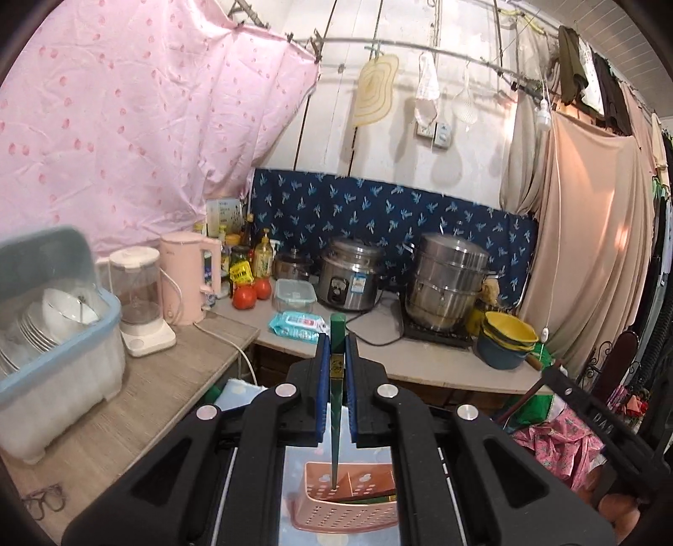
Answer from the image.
Estimate depth: the point at 247,69.
770mm
How far does the camera sit from the point at 257,135?
1002mm
Tell me: the point at 347,80 or the point at 550,295, which is nearer the camera?
the point at 550,295
Between the point at 483,162 and the point at 429,77, which is further from where the shot was taken?
the point at 483,162
How far away does the point at 388,209 sit from the point where this was shot?
1128mm
Any idea how far the point at 429,77 is from the point at 483,162?
524mm
For the log: distance between the point at 247,69 and the point at 550,295?
1638mm
